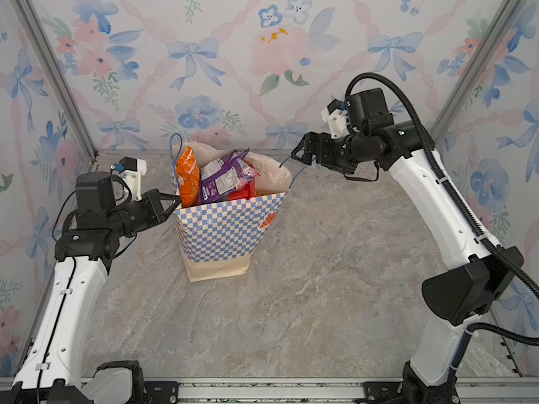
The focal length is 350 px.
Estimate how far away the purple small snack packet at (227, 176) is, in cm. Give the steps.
Physical size ≈ 14.0 cm
Edge pixels: (201, 188), (253, 164)
Size in pixels = √((253 − 201)² + (188 − 164)²) = 57 px
Depth = focal length × physical size / size in pixels = 350 × 14.0 / 57 = 86.0 cm
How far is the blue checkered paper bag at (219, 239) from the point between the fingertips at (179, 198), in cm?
13.8
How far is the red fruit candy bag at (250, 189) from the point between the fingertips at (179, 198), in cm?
16.2
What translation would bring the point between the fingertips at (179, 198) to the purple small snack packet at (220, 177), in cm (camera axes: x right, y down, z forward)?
8.6, -4.8, 8.0
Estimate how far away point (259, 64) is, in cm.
101.7
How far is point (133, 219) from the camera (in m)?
0.647
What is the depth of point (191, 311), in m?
0.885
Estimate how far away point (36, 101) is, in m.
0.933
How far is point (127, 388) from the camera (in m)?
0.630
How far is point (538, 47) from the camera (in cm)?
81.0
